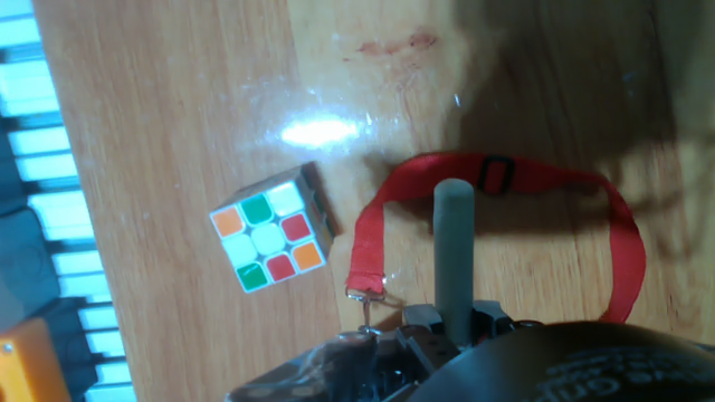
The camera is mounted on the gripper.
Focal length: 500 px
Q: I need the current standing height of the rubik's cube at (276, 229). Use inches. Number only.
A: 2.2
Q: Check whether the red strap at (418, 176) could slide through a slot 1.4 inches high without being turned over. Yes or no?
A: yes
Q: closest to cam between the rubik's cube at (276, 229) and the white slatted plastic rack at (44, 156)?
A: rubik's cube
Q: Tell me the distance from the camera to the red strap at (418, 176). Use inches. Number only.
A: 13.1
